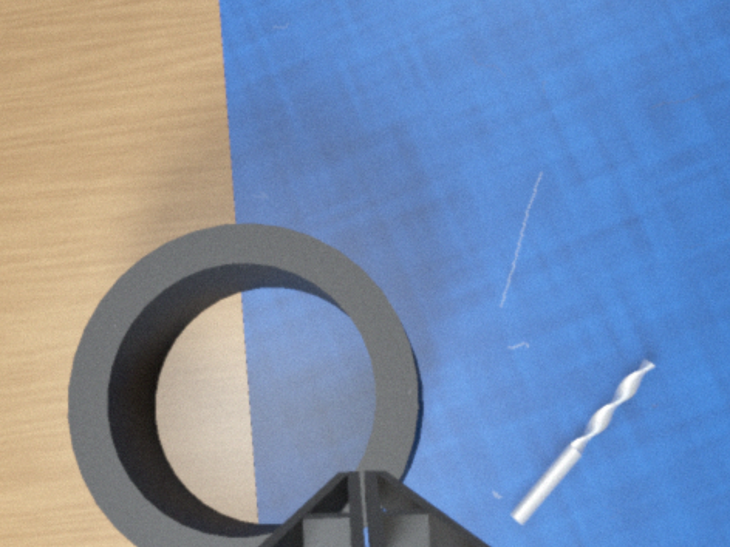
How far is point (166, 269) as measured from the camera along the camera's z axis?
0.29 m

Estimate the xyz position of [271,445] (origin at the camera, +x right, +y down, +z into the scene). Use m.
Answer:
(-0.030, 0.055, 0.332)

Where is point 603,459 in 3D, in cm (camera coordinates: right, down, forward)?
(7.4, 5.8, 32.3)

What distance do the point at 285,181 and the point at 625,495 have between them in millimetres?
148

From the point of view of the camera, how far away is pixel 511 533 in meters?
0.32

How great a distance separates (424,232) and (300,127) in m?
0.06

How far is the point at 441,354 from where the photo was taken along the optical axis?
33.2cm

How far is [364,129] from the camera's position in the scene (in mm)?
347

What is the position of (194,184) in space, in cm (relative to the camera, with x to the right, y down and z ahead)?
(-5.8, -3.0, 34.8)

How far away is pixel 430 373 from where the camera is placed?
332mm

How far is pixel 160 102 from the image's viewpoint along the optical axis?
35.4cm

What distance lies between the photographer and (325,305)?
1.110 feet

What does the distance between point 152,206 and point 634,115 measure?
0.16m

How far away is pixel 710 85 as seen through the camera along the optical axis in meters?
0.34

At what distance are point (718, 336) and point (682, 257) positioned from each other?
2.7cm

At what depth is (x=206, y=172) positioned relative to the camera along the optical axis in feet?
1.14
